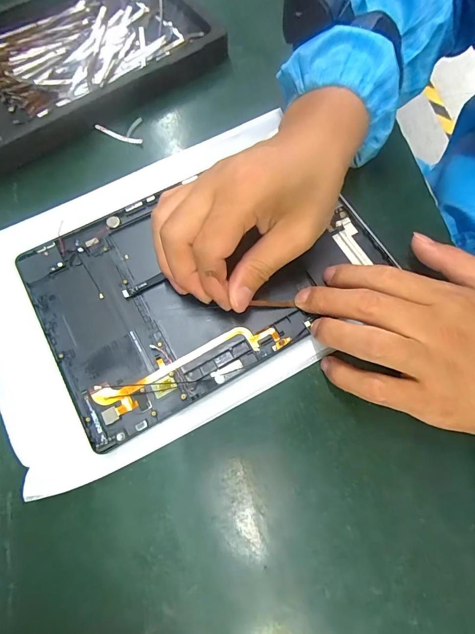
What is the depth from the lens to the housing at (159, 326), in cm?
25.3
